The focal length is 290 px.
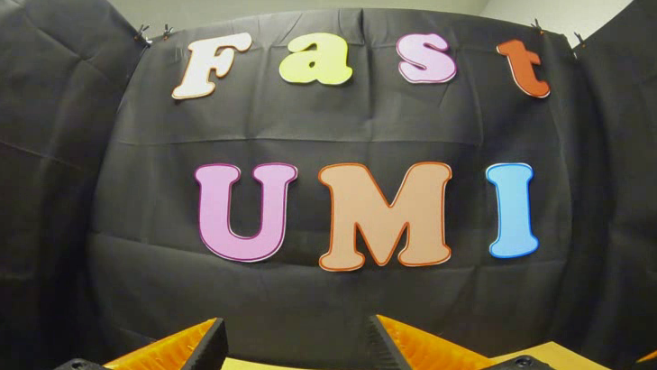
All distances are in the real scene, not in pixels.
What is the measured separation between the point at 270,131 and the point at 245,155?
4.00 inches

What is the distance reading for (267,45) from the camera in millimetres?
829

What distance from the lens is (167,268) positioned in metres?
0.67

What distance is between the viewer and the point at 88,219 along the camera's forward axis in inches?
27.39

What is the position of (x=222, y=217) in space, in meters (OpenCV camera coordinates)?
(-0.277, 0.100, 0.707)

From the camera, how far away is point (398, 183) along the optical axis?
26.45 inches

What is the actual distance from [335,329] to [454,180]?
0.50 metres

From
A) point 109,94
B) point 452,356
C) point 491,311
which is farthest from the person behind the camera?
point 109,94

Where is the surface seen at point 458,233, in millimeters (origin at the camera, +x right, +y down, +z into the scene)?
(318, 133, 638)

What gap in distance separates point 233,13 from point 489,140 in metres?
2.14

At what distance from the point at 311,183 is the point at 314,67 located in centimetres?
39.8

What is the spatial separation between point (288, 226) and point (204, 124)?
43.4 centimetres

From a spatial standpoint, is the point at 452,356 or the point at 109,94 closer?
the point at 452,356

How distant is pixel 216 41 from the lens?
34.27 inches

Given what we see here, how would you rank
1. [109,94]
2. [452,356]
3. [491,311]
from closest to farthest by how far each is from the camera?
[452,356] < [491,311] < [109,94]

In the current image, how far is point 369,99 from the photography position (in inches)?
29.02

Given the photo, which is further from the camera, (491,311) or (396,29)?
(396,29)

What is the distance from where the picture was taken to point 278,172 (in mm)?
710

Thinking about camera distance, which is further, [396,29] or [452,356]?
[396,29]

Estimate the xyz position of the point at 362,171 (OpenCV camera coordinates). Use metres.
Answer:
(0.083, -0.035, 0.682)

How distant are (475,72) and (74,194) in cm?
129.9

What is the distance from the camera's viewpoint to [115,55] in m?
0.73

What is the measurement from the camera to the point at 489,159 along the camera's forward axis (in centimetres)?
65.8
